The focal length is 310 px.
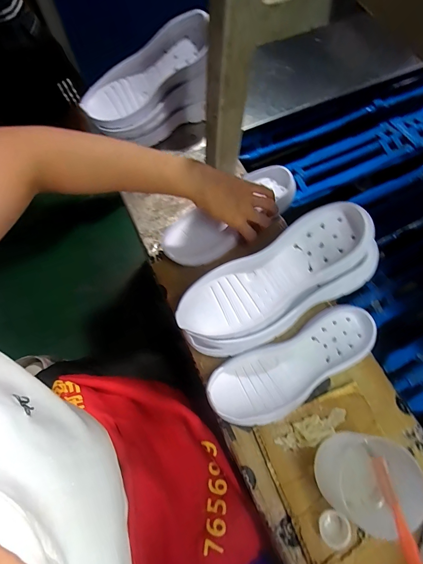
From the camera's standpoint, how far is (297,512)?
15.31 inches

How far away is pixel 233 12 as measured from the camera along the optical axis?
0.939 ft

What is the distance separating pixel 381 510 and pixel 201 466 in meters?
0.236

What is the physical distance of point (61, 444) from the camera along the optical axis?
9.01 inches

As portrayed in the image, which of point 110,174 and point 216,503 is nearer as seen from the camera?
point 110,174

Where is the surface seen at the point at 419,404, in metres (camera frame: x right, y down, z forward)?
(0.328, 0.193, 0.487)

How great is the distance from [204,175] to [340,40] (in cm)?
59.1

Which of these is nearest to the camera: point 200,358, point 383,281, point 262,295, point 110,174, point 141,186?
point 110,174

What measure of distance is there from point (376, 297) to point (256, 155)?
375 mm

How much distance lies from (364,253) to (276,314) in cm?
12.9

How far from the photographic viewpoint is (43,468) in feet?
0.702

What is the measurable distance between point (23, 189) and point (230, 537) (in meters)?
0.505

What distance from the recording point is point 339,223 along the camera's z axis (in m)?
0.385

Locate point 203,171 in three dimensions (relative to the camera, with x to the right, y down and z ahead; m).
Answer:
(-0.010, -0.141, 0.394)

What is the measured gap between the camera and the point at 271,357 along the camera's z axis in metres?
0.446

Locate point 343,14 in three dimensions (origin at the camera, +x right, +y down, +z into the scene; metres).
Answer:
(0.146, -0.296, 0.342)

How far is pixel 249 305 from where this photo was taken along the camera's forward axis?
0.416 meters

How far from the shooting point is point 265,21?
306 millimetres

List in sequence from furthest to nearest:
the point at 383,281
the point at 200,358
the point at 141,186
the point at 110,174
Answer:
the point at 383,281, the point at 200,358, the point at 141,186, the point at 110,174

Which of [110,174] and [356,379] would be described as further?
[356,379]

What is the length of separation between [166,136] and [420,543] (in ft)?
2.377

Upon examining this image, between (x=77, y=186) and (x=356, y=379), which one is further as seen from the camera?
(x=356, y=379)

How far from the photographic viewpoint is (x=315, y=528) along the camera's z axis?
0.383m
